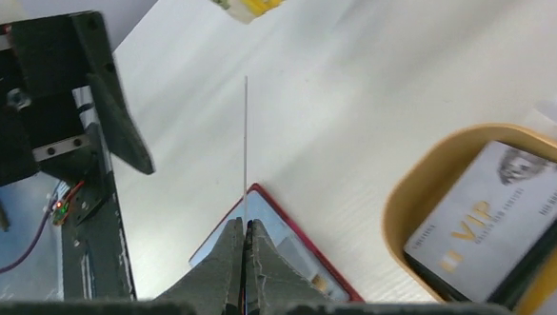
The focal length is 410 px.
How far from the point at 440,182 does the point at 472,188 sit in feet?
0.070

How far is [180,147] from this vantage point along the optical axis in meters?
0.503

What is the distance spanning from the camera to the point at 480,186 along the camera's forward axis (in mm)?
246

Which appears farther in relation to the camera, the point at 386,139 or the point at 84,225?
the point at 84,225

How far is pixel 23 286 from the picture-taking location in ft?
1.869

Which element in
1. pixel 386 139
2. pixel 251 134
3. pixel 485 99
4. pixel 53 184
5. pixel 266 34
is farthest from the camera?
pixel 53 184

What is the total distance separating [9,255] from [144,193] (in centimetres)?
34.0

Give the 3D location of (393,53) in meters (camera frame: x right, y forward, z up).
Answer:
(0.100, 0.375, 0.091)

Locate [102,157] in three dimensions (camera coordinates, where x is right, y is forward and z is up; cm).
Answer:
(-26.5, 60.2, 0.0)

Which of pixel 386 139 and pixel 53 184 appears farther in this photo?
pixel 53 184

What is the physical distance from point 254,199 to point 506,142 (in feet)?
0.668

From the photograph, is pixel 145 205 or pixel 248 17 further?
pixel 145 205

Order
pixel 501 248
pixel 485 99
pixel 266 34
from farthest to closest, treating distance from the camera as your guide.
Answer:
pixel 266 34 > pixel 485 99 > pixel 501 248

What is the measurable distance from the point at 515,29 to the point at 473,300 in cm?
20.7

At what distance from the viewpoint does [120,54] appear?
2.511 feet

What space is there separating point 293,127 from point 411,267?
0.646 ft

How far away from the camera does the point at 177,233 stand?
0.429 m

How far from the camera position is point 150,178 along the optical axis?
0.510m

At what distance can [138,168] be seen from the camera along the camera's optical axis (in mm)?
265

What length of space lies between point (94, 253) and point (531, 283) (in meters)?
0.465

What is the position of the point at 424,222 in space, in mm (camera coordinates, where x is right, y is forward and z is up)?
(89, 256, -40)

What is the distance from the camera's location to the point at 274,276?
3.57 inches

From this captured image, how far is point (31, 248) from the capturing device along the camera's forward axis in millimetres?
550
